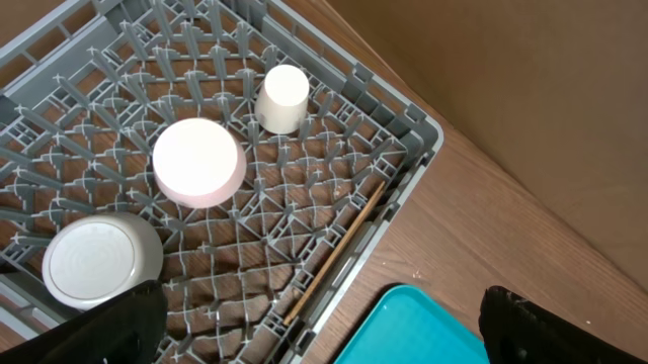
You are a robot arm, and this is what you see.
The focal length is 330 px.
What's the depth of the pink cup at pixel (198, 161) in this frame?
Estimated at 399 millimeters.
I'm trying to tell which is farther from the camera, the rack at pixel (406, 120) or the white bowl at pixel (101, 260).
Probably the rack.
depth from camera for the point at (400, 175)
Approximately 508 millimeters.
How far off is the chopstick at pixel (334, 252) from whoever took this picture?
Roughly 480 millimeters.
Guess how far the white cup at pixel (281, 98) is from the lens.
Roughly 417 millimeters.
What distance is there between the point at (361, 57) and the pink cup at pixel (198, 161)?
The distance is about 358 millimeters.
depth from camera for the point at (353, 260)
It's roughly 416 millimeters from the lens.
